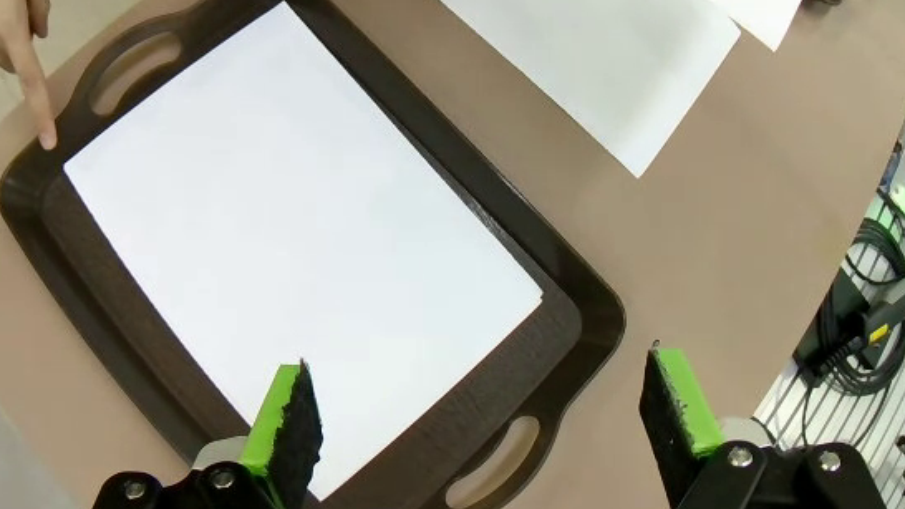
To pick up the sheet at (x=262, y=201), how wide is it across? Approximately 21 centimetres.
